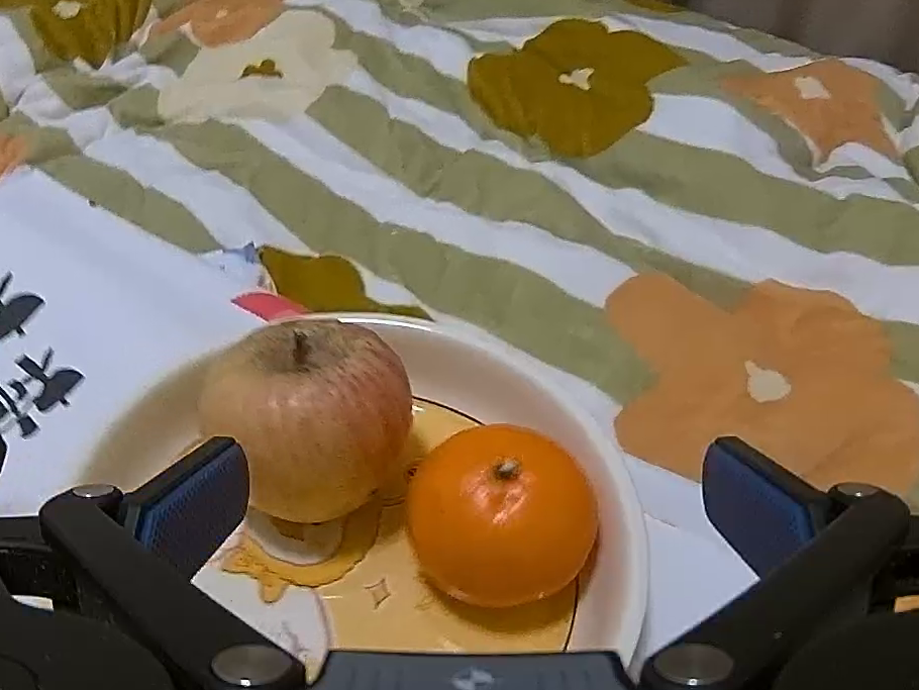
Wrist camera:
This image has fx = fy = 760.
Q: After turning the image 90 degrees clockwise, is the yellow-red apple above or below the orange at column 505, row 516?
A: Above
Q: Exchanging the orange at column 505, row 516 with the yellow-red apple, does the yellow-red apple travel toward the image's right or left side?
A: Right
